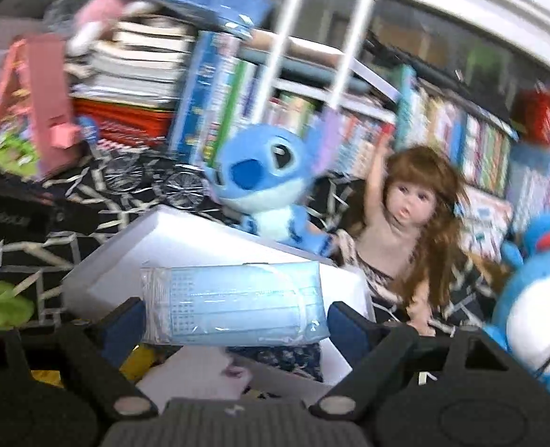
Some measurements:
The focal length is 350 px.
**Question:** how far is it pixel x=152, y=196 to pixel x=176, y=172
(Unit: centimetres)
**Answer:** 6.1

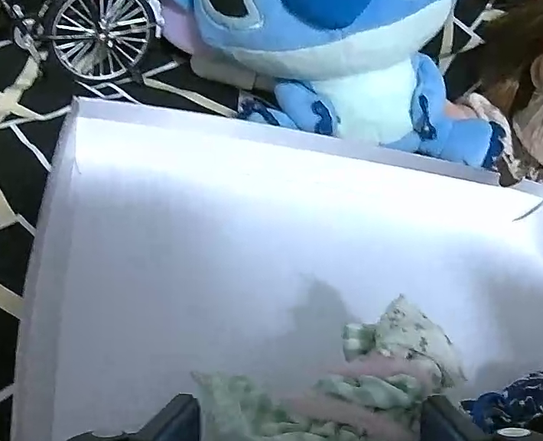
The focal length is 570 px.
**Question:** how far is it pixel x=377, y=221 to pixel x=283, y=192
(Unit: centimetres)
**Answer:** 5.3

